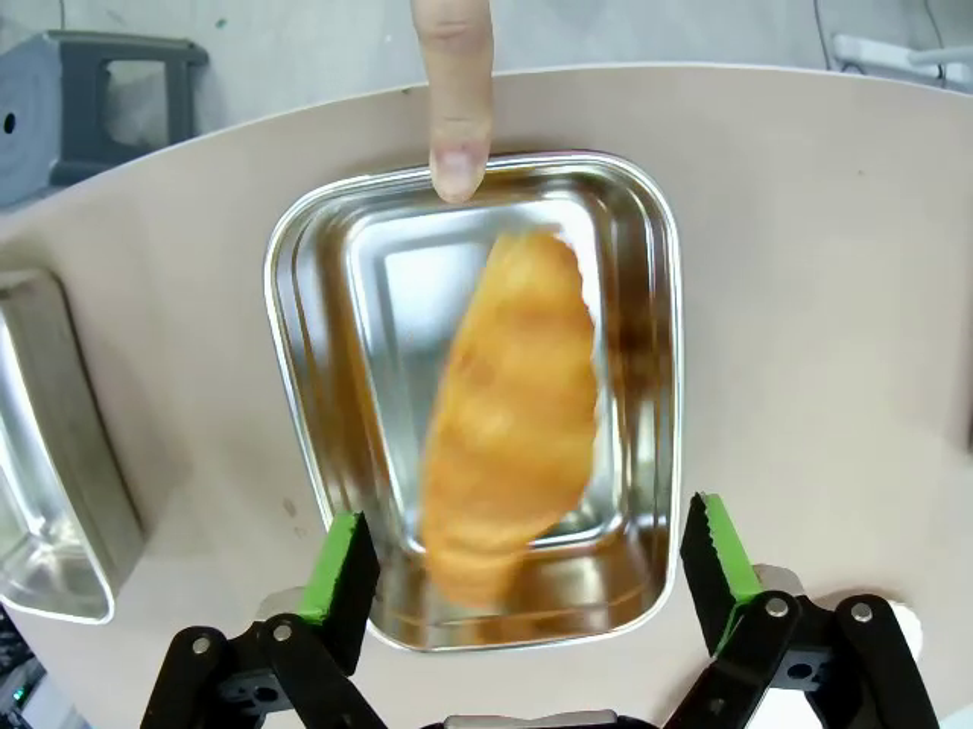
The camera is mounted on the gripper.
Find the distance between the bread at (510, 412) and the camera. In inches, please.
6.6 inches

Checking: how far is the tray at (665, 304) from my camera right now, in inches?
6.6 inches

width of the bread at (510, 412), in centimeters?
5.3 centimeters

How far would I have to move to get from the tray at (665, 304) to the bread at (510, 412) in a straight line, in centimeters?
6.0 centimeters

